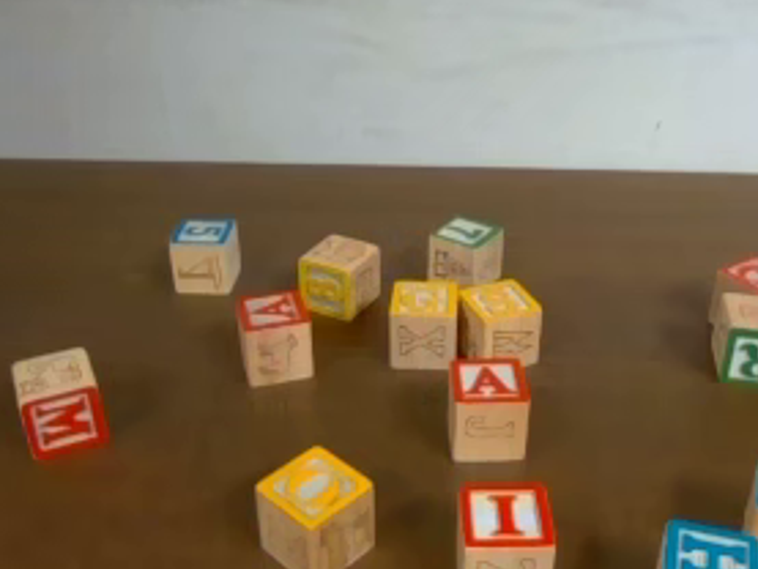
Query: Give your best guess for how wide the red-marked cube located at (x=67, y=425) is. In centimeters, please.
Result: Roughly 3.0 centimeters.
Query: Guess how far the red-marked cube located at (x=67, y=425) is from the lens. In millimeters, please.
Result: Somewhere near 360 millimeters.
